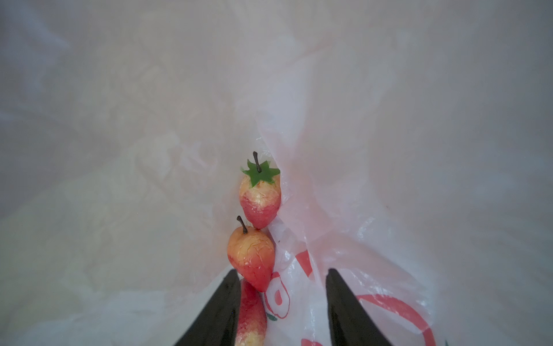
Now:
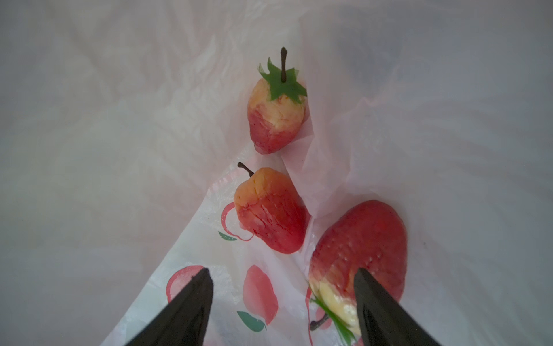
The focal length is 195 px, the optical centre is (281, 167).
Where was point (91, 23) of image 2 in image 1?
[163, 100]
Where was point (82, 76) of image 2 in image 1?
[152, 153]
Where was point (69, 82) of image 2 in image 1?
[140, 162]
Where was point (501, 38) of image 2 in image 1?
out of view
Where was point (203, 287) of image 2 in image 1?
on the gripper
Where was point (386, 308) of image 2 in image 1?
on the gripper
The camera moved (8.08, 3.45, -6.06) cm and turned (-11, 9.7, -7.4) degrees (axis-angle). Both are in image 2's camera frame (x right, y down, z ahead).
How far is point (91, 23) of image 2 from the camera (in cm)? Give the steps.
Same point in image 1: (163, 100)
Lens distortion: small, but non-square pixels can throw off triangulation
Depth by eye ≈ 26.8 cm
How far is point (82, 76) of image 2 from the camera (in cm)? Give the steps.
Same point in image 1: (152, 153)
Lens distortion: small, but non-square pixels can throw off triangulation
Depth by eye ≈ 30.9 cm
